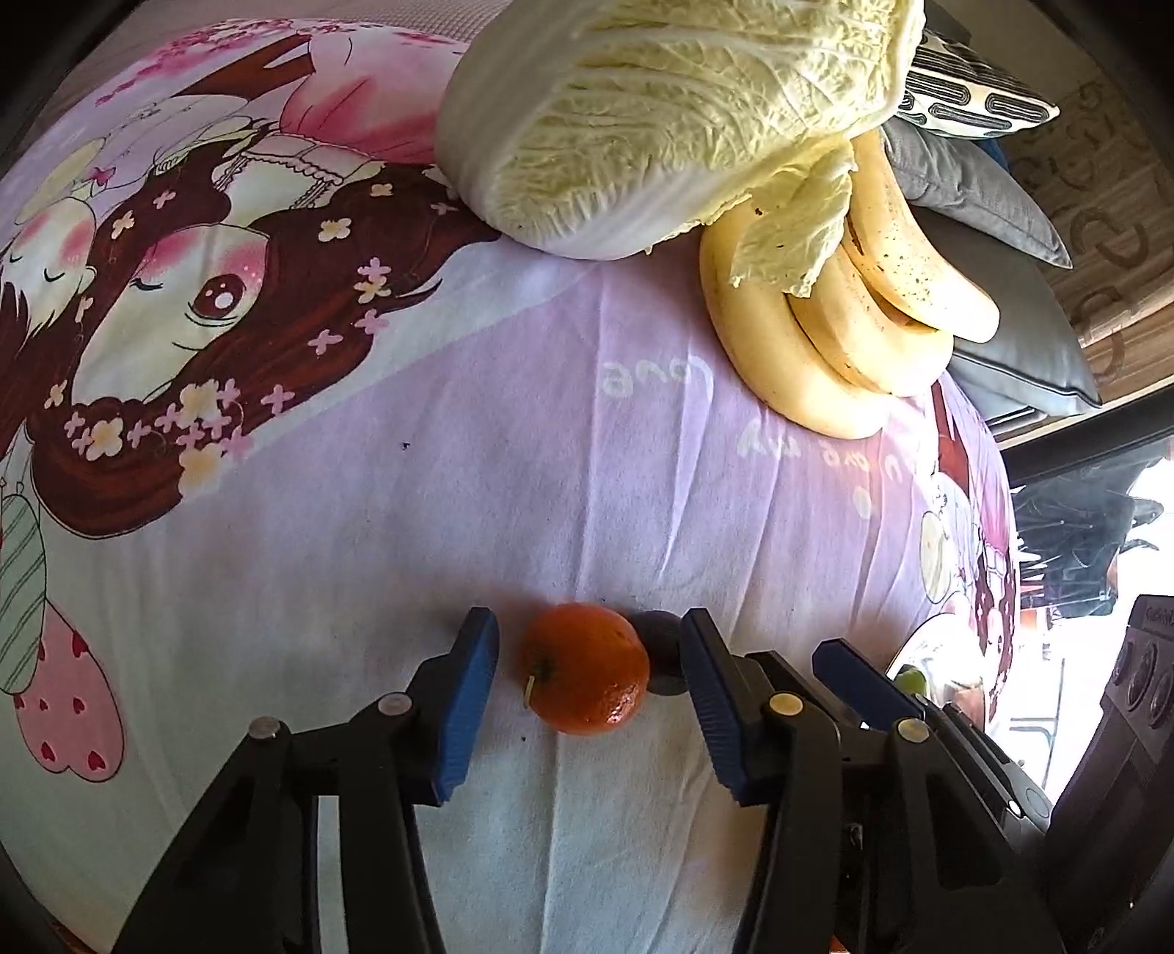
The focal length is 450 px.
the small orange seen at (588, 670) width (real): 33 mm.
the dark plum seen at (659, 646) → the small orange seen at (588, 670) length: 29 mm.
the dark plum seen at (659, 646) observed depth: 127 mm.
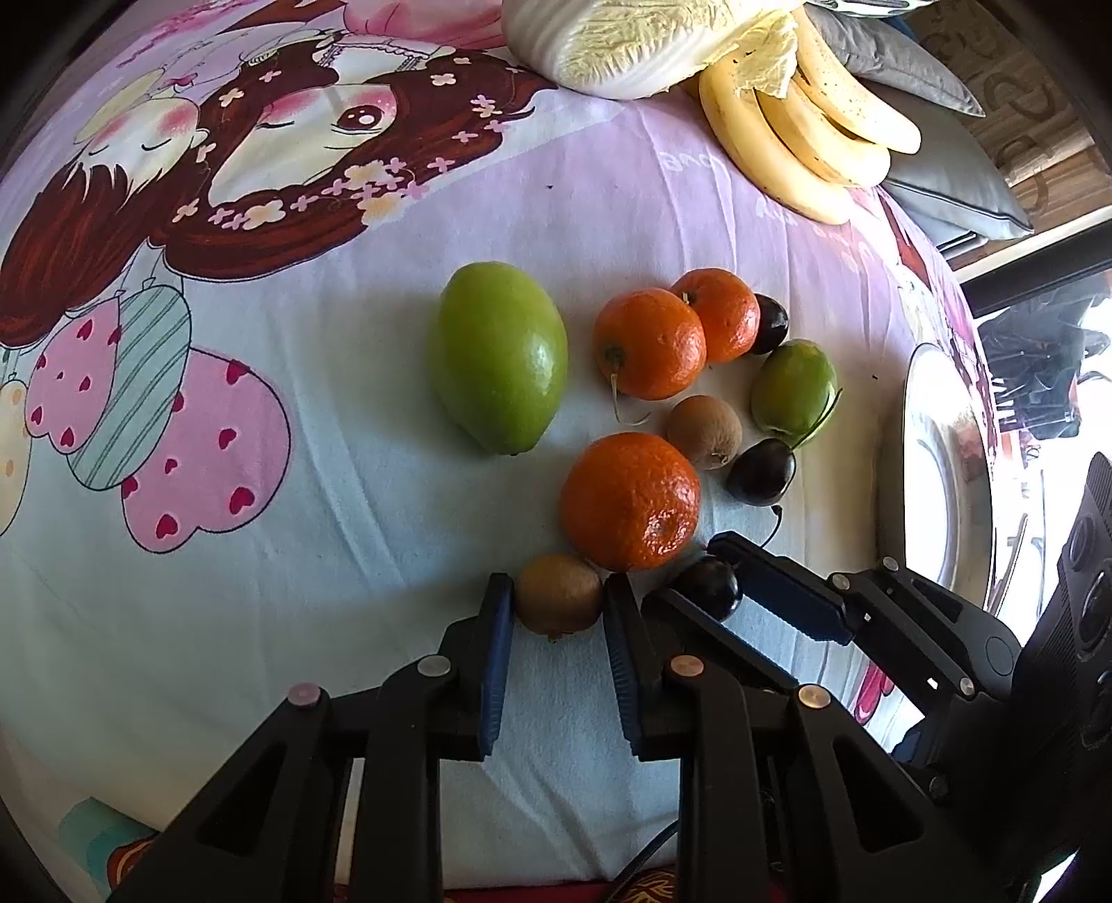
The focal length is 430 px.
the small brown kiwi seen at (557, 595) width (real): 24 mm.
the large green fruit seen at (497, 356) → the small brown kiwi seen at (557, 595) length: 63 mm.
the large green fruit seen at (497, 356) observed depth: 100 mm.
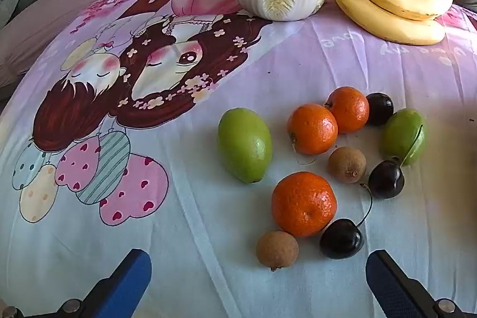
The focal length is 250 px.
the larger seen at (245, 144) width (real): 36 mm.
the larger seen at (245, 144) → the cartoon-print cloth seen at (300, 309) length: 112 mm.
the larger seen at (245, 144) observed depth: 164 mm.
